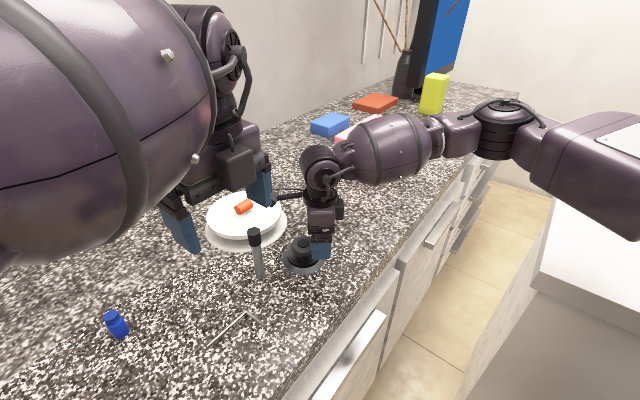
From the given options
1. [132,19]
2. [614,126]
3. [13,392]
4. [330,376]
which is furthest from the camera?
[330,376]

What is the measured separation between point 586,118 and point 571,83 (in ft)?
7.232

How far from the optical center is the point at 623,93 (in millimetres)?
1958

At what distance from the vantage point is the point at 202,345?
540mm

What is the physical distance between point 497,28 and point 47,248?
280.6 cm

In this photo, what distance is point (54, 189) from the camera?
0.100 metres

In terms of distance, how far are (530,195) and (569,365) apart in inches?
88.15

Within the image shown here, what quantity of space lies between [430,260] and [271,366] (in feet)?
3.100

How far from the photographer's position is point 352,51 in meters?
2.052

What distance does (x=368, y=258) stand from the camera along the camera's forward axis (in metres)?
0.714

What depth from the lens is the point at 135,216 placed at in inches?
5.38

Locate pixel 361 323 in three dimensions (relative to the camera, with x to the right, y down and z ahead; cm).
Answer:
(10.0, 29.7, 73.1)

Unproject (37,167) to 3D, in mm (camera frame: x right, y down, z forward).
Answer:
(-88, -10, 95)

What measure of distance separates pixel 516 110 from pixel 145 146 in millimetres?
588

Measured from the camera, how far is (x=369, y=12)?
204.3cm

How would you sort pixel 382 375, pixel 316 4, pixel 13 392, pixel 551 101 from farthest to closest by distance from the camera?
1. pixel 551 101
2. pixel 316 4
3. pixel 382 375
4. pixel 13 392

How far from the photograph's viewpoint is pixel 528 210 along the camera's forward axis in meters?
2.356

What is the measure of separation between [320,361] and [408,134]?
505mm

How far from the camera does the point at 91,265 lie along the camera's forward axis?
68.9 cm

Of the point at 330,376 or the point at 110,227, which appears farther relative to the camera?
the point at 330,376

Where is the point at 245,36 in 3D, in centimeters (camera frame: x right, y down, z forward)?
(-33.4, -73.4, 136.3)

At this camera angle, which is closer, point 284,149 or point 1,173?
point 1,173

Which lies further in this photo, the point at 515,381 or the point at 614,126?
the point at 515,381
